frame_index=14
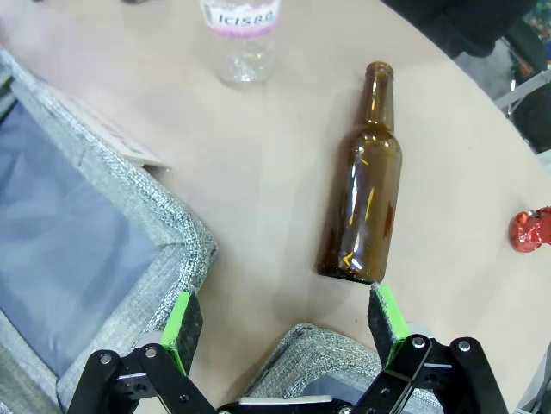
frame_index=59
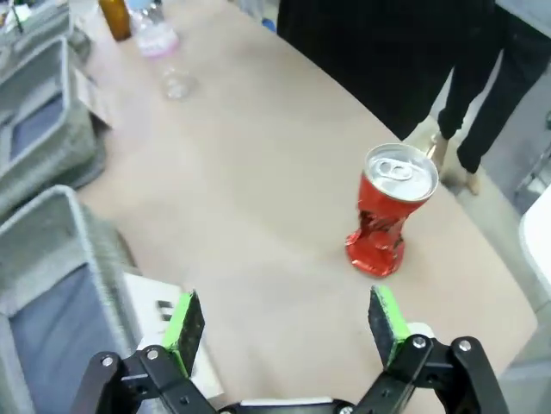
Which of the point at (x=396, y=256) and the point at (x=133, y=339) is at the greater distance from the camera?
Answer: The point at (x=396, y=256) is further.
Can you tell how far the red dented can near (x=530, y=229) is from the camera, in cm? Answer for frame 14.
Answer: Close to 27.5 cm.
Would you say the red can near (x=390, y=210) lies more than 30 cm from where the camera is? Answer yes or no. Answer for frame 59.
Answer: no
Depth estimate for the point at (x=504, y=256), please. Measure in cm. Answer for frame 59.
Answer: Approximately 114.1 cm.
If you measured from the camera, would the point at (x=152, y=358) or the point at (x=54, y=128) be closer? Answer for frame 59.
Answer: The nearer one is the point at (x=152, y=358).
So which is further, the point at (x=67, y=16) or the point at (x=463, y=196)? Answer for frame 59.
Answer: The point at (x=463, y=196) is the farther one.
